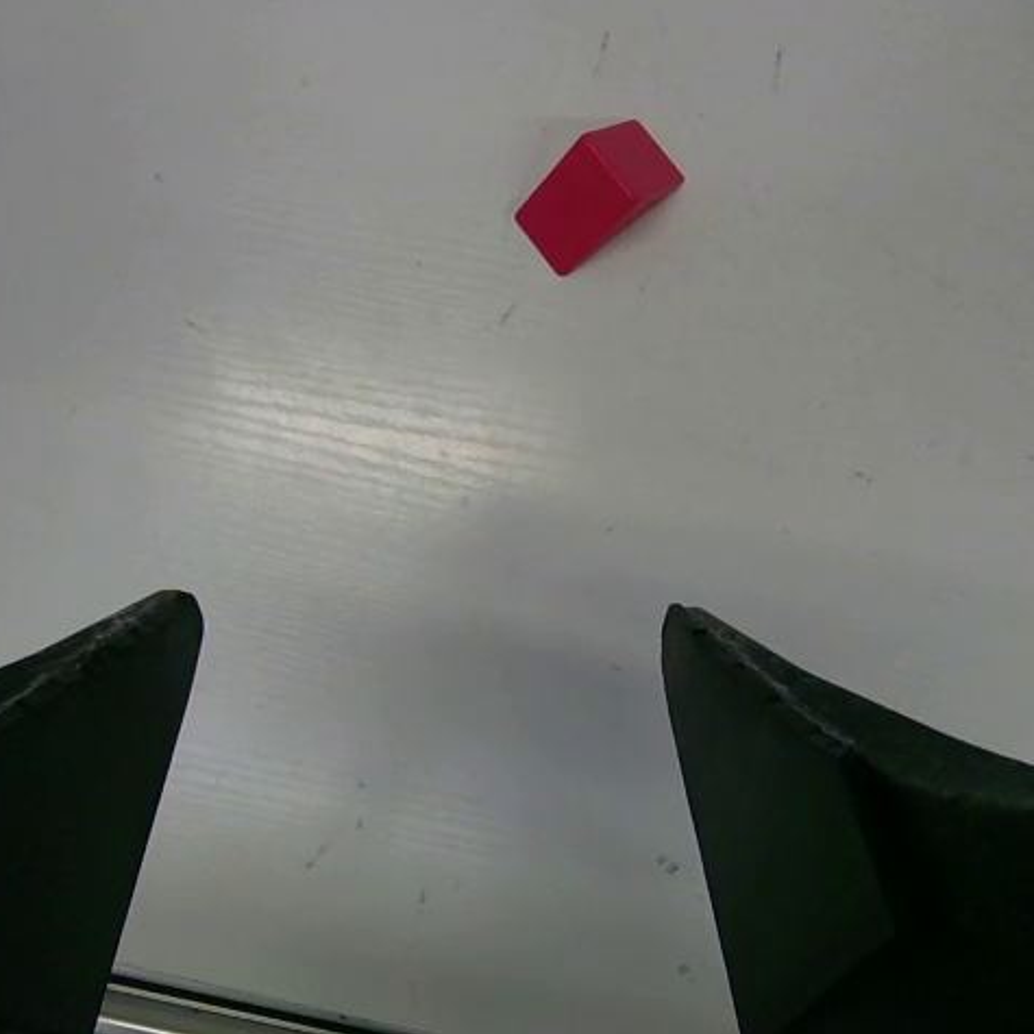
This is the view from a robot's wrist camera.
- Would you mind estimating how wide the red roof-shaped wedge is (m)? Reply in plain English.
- Close to 0.032 m.
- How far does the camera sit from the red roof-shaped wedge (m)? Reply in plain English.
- 0.288 m.
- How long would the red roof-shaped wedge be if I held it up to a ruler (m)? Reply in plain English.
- I make the red roof-shaped wedge about 0.057 m.
